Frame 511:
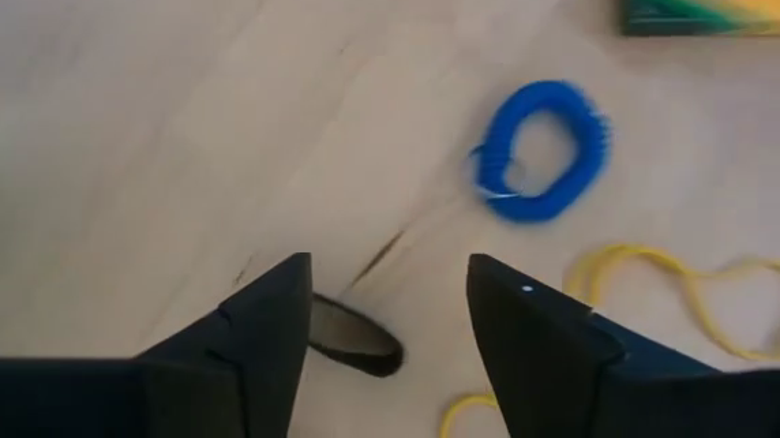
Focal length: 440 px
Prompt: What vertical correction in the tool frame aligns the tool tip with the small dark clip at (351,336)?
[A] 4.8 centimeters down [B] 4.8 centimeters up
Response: A

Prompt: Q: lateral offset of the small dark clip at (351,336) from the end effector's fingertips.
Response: 0.9 centimeters to the left

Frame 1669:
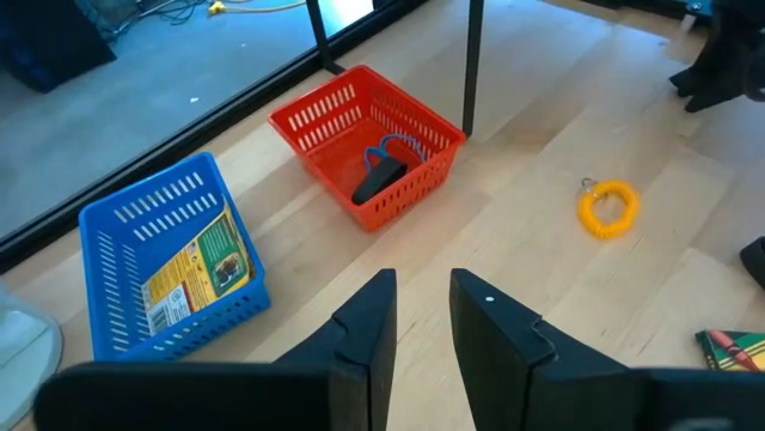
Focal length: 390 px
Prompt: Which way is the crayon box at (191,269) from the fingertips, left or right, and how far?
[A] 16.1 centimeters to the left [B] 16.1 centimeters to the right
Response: A

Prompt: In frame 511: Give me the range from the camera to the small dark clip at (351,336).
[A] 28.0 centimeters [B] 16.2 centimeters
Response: B

